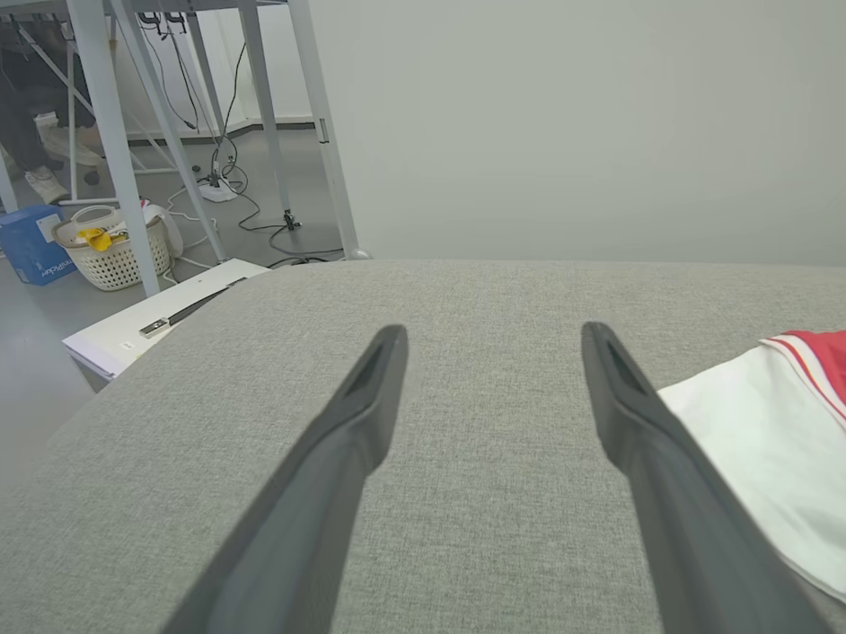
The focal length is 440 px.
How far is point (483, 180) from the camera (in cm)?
59.2
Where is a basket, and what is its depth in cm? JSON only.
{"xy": [108, 267], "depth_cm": 100.1}
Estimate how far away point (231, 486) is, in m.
0.21
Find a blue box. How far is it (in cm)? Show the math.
Location: (36, 256)
Edge pixels: (22, 209), (45, 284)
Size in pixels = √((45 − 22)² + (284 − 209)²) = 78 px
Actual size ≈ 19.1 cm
Depth = focal length × actual size ÷ size in pixels = 440 × 19.1 ÷ 78 = 107.7 cm
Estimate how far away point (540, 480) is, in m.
0.20
